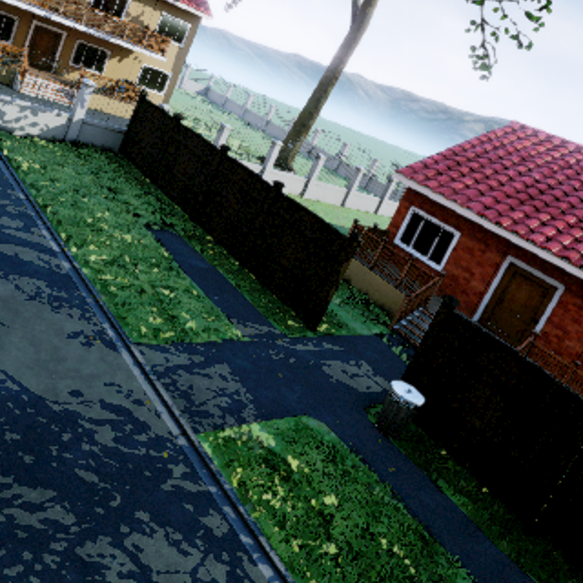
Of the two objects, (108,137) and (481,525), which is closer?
(481,525)

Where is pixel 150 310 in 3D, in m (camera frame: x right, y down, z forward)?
(-2.94, 0.32, 12.01)

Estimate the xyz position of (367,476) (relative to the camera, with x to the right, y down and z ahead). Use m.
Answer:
(1.16, 2.88, 10.37)

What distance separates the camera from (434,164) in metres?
20.0

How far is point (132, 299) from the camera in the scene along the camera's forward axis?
11.9 meters

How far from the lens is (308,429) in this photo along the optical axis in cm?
1081

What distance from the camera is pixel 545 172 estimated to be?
19.5 m

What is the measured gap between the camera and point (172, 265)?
560 inches

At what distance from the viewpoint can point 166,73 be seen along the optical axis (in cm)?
3149

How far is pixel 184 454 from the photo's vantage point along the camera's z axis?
29.3 ft

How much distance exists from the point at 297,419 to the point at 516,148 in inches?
574

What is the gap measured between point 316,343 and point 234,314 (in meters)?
2.03

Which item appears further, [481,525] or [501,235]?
[501,235]

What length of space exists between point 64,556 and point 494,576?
20.5 feet

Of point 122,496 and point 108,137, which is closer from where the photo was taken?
point 122,496

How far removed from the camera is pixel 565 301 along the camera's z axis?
55.1ft

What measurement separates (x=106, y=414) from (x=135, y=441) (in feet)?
2.04

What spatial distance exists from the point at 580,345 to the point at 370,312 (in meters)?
5.40

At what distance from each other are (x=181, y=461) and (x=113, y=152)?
1507 cm

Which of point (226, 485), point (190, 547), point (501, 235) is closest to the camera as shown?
point (190, 547)

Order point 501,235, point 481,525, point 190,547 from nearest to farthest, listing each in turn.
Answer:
point 190,547
point 481,525
point 501,235

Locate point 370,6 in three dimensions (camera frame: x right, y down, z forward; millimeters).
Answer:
(4490, -16211, 31198)

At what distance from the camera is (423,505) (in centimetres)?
1038
